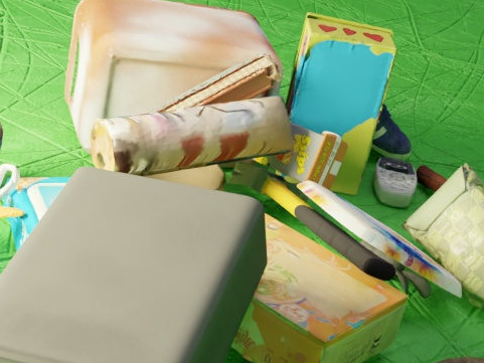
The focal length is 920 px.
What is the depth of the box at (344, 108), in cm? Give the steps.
Opposite edges: (373, 25), (335, 192)
Actual span across the line of sight: about 22.8 cm
Span in the image = sqrt((373 - 335)^2 + (192 - 25)^2) = 171 px
Depth = focal length * actual span / span in the image = 920 * 22.8 / 171 = 122.7 cm
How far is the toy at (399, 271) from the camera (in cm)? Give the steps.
Opposite edges: (360, 240), (430, 286)
Actual span across the line of sight: about 9.9 cm
Span in the image = sqrt((430 - 360)^2 + (286 - 240)^2) = 84 px
Depth = focal length * actual span / span in the image = 920 * 9.9 / 84 = 108.4 cm
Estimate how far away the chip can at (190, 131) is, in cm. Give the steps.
Opposite edges: (89, 150), (291, 123)
Actual span across the line of sight: about 23.1 cm
Span in the image = sqrt((291 - 89)^2 + (150 - 123)^2) = 204 px
Depth = focal length * actual span / span in the image = 920 * 23.1 / 204 = 104.2 cm
